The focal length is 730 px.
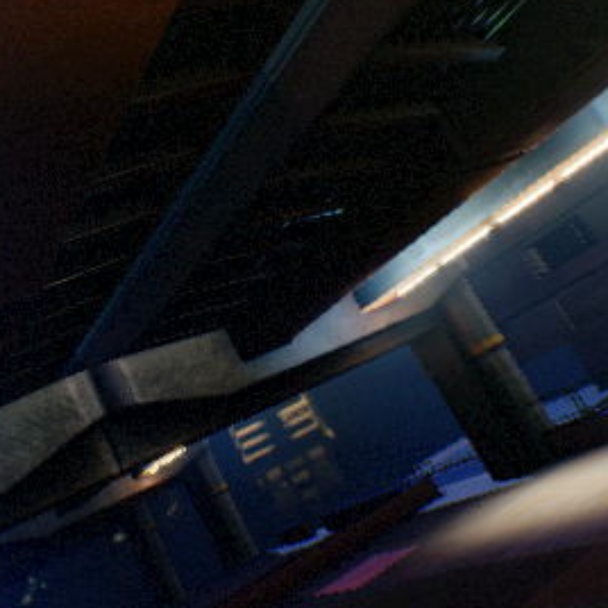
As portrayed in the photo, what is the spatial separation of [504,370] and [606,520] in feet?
39.3

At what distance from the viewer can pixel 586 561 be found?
51.2 feet

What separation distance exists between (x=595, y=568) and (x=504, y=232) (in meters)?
26.8

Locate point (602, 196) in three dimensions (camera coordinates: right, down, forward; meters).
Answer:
(13.24, -5.03, 35.61)

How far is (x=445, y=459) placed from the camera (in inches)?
1933

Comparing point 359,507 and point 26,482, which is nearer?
point 26,482

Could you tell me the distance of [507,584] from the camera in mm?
16566

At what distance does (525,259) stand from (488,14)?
28076 mm

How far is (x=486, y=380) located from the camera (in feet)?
96.3

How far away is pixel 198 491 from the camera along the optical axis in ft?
162

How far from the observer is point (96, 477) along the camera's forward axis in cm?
2030

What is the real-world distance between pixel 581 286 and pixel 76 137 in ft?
116

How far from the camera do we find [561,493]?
74.0 feet

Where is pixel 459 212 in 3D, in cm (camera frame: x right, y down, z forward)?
(432, -273, 2202)

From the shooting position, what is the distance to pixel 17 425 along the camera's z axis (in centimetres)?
1833

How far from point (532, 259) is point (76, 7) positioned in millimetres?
37435

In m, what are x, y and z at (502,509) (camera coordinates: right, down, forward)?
(5.97, 6.39, 24.33)

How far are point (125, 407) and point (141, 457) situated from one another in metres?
1.93

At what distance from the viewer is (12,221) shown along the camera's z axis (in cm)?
694

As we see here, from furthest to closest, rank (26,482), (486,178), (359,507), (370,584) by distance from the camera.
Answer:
(359,507)
(370,584)
(26,482)
(486,178)

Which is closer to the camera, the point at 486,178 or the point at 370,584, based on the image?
the point at 486,178

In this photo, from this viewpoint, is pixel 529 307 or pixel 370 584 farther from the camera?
pixel 529 307

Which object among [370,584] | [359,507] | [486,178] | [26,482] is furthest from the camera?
[359,507]
